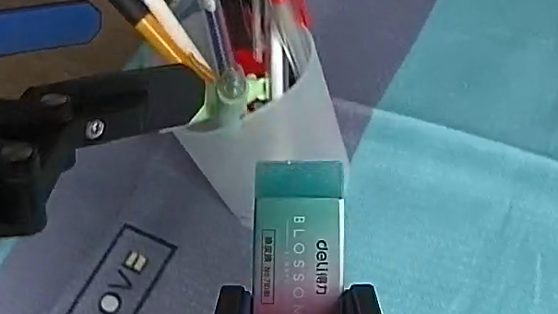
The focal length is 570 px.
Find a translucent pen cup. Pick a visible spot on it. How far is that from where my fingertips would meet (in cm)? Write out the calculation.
Where the fingertips would meet: pixel (300, 312), depth ≈ 12.9 cm
Translucent pen cup: pixel (297, 126), depth ≈ 22.8 cm
Ahead = object depth - fingertip depth = 22.8 - 12.9 = 9.9 cm
Right of the fingertips ≈ 0.0 cm
Down from the fingertips ≈ -4.8 cm
Straight-line distance = √(ahead² + right² + down²) = √(9.9² + 0.0² + (-4.8)²) = 11.0 cm
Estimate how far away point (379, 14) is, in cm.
35.4
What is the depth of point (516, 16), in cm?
32.8
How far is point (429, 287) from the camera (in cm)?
25.4
